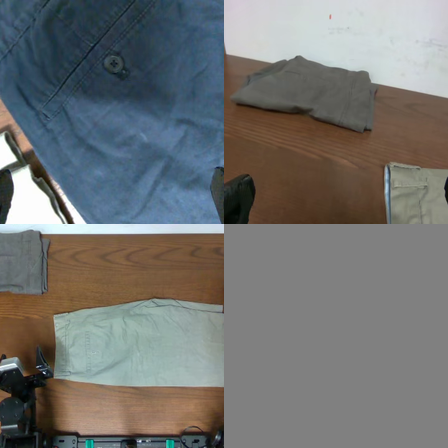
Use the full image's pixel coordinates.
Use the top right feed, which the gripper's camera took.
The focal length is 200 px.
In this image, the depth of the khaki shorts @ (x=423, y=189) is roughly 26.2 cm.
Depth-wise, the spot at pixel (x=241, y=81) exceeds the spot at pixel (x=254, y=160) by 22.2 cm.
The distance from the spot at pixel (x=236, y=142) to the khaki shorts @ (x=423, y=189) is 30.3 cm.
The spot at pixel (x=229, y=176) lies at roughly 29.2 cm from the camera.
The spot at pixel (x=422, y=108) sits 49.8 cm from the camera.
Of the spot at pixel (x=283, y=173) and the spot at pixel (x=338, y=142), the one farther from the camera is the spot at pixel (x=338, y=142).
